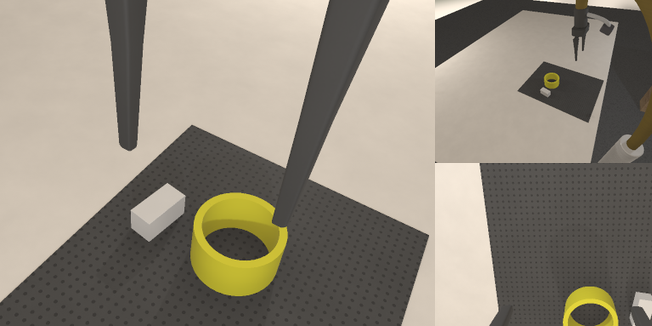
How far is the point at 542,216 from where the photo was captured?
1.254 ft

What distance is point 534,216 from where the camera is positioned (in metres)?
0.39

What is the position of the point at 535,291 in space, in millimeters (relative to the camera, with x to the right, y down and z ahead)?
(-13, 86, 417)

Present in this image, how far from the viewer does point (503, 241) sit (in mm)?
404

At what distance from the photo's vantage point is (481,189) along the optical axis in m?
0.39

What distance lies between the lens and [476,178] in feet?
1.27

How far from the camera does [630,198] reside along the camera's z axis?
0.35 m

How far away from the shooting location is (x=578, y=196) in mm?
365

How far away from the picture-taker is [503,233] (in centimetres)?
40.0

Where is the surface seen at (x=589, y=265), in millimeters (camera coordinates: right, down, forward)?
(81, 37, 389)

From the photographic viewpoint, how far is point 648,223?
35.5 cm
